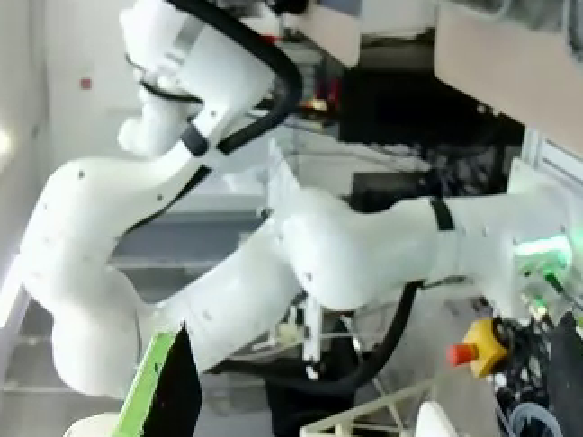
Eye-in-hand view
depth offset point <22, 130> relative to point <463, 65>:
4.1 m.
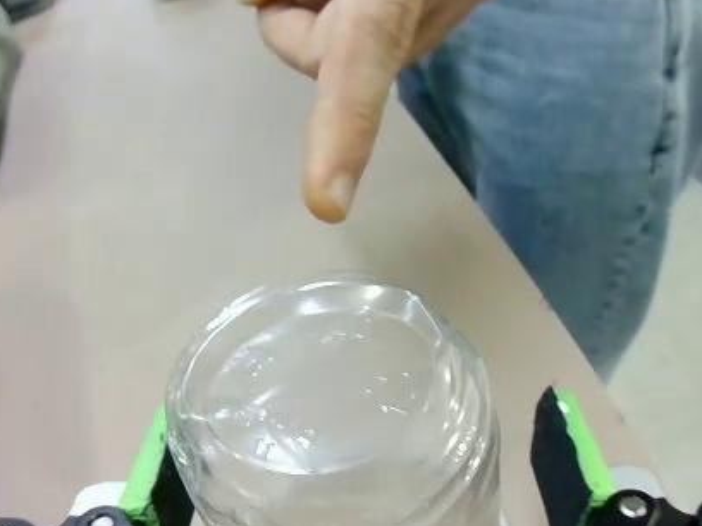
depth offset point <692, 138> relative to point <582, 501>:
0.3 m.
